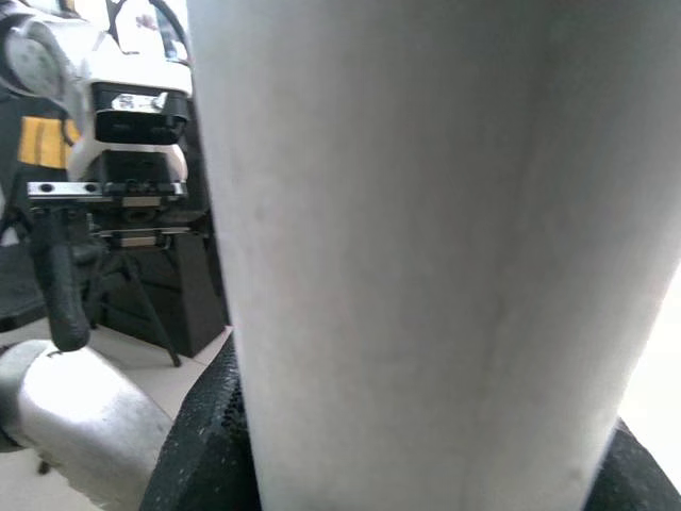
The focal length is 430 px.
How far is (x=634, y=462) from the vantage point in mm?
63

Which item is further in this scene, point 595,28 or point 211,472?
point 211,472

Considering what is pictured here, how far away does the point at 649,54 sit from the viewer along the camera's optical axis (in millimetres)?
39

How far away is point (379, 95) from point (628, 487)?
0.065 meters

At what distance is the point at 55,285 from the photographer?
219 mm

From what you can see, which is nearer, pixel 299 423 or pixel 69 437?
pixel 299 423

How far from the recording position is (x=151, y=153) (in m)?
0.223

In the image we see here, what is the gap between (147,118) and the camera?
0.664 feet

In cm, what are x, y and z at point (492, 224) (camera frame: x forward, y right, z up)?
(4.4, 1.6, 0.3)

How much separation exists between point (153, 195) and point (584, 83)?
214 millimetres

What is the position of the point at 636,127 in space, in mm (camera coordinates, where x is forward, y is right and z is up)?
(41, 29, 12)

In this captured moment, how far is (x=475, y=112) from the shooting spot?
0.040 meters

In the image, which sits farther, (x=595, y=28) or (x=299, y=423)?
(x=299, y=423)

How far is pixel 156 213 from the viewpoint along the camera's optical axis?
0.223 metres

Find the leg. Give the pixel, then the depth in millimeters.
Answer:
(427, 257), 46 millimeters

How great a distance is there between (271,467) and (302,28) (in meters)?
0.056

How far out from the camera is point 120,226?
22.7cm
